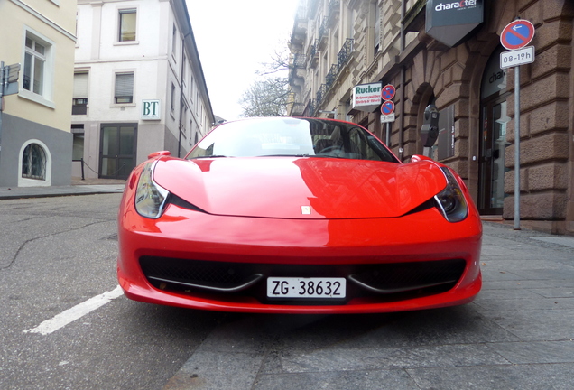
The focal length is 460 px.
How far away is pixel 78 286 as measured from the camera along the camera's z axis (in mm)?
2750

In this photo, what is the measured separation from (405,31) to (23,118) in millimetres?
10614

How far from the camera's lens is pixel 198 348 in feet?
5.99

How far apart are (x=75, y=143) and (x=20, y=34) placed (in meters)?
11.6

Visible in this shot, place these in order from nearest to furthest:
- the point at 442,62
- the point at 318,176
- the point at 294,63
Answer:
1. the point at 318,176
2. the point at 442,62
3. the point at 294,63

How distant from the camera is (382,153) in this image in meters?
3.17

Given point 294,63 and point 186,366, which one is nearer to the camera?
point 186,366

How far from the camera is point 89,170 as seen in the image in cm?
2294

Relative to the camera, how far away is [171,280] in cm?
190

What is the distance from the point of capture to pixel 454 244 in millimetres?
1926

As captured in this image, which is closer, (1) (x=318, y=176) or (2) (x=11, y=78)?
(1) (x=318, y=176)

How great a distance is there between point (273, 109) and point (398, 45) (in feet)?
61.6

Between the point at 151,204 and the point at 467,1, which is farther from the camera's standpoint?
the point at 467,1

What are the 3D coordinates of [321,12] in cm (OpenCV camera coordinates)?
(223, -1173, 2945)

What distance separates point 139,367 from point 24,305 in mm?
1069

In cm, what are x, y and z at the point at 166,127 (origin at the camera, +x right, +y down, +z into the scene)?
(-605, -337, 2302)

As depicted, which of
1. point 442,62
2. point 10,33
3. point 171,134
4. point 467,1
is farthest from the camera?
point 171,134

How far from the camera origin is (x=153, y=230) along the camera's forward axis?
1.90m

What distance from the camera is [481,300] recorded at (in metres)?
2.55

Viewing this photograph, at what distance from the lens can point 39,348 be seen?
5.88 feet

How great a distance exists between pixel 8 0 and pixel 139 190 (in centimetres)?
1312

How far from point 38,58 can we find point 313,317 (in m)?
14.7

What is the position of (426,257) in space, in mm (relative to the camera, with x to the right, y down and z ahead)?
(567, 255, 1866)
